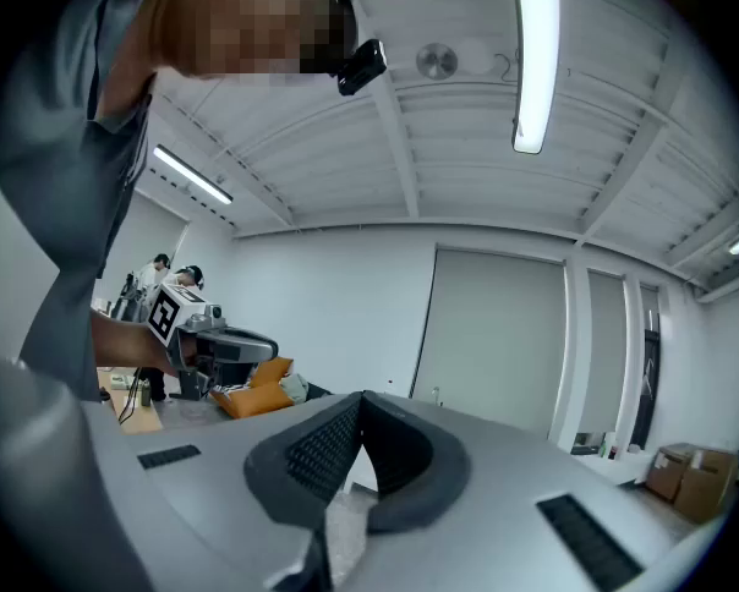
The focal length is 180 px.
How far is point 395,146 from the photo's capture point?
117.9cm

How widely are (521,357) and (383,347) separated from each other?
1408mm

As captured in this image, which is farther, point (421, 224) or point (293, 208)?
point (293, 208)

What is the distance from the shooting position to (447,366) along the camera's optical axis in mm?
1716

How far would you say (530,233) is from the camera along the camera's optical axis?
5.408ft

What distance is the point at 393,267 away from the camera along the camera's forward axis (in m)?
2.056

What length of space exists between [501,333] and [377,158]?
207.4cm

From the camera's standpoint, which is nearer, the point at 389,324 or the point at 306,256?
the point at 389,324

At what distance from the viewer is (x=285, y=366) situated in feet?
6.633

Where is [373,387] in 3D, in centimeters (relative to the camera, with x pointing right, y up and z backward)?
(4.4, -90.0, -171.6)

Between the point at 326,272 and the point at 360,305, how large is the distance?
0.699 metres

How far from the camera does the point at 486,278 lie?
72.45 inches

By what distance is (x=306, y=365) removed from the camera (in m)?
2.036

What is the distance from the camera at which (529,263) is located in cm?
170.9

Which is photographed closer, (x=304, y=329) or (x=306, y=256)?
(x=304, y=329)

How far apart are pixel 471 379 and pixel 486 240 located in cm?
147.2

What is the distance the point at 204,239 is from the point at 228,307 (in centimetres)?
146.4

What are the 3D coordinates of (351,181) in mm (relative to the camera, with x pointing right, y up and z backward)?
(-190, 1254, -1854)

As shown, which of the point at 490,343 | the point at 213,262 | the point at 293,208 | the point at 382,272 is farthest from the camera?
the point at 213,262

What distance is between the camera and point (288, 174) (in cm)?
185.5

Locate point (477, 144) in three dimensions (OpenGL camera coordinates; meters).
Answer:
(0.851, 1.194, -1.117)

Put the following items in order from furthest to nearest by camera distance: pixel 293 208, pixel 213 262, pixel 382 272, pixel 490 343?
pixel 213 262 → pixel 293 208 → pixel 382 272 → pixel 490 343

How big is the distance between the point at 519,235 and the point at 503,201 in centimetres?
44.2
